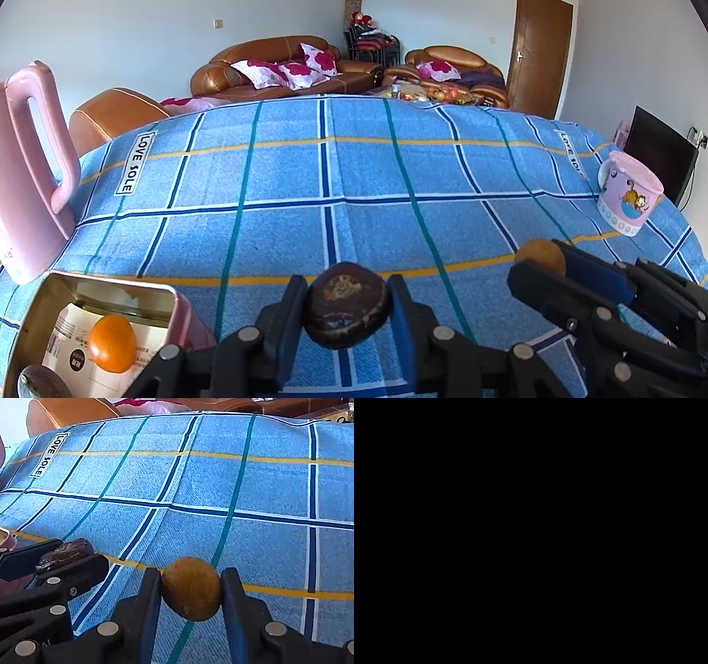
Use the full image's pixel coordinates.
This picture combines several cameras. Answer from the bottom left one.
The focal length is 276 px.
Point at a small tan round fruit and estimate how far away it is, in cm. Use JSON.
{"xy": [191, 595], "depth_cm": 10.5}
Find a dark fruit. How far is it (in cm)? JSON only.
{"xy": [64, 553], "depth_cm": 15.9}
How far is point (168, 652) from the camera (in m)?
0.155
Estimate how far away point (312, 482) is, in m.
0.263
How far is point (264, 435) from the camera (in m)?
0.311
